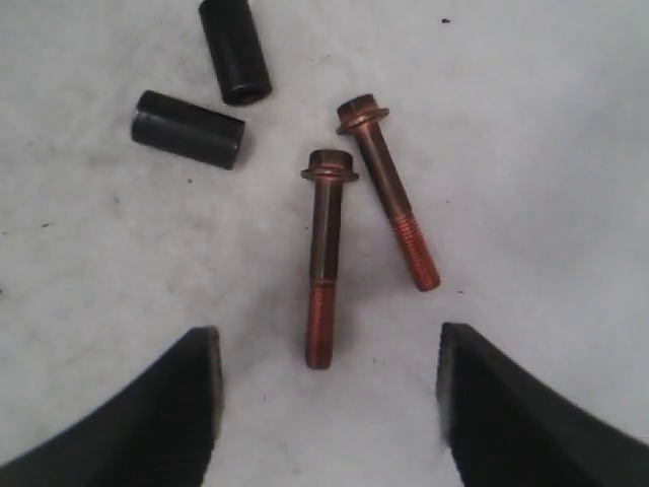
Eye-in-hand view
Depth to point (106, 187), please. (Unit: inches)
6.3 inches
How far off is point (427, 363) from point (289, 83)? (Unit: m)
0.110 meters
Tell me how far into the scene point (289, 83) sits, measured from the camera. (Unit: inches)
7.0 inches
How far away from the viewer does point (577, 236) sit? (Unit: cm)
19.5 centimeters
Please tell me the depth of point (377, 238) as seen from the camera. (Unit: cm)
17.8 centimeters
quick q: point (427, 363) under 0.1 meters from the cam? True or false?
false
